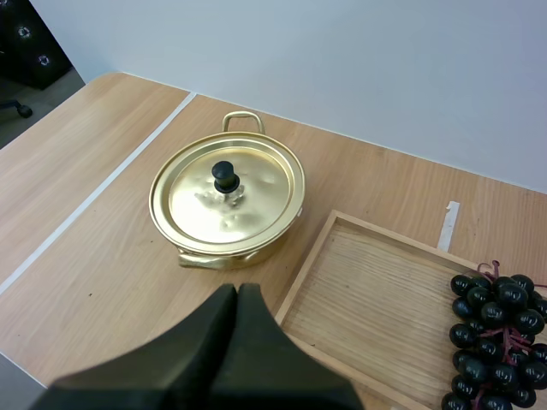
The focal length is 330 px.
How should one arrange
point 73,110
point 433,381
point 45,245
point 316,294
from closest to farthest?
point 433,381
point 316,294
point 45,245
point 73,110

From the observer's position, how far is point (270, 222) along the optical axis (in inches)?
13.14

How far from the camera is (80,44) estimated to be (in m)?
0.643

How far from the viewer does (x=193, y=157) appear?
40.1cm

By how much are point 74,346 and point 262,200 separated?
250 millimetres

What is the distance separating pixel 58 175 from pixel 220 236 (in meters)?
0.326

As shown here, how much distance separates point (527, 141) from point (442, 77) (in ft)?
0.411

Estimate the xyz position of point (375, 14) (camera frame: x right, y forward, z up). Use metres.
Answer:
(0.107, 0.347, 0.200)

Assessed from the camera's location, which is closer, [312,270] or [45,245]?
[312,270]

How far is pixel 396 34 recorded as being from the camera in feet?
1.159

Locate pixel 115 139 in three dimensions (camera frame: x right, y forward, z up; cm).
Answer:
(-25.5, 53.3, 10.5)

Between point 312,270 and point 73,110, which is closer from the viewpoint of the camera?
point 312,270

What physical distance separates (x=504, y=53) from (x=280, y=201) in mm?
262

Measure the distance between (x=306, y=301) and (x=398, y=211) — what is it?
0.549 ft

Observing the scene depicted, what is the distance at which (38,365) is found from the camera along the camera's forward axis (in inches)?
13.21

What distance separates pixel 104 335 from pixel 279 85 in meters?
0.391

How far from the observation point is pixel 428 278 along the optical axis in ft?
1.152

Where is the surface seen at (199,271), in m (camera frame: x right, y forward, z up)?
(-0.086, 0.385, -0.078)

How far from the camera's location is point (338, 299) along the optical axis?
1.135 ft

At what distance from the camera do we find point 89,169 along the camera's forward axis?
1.638 feet

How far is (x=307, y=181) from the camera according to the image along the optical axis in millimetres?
454

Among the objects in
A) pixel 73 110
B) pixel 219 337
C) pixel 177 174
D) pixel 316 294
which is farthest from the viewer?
pixel 73 110

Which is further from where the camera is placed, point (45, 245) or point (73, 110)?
point (73, 110)
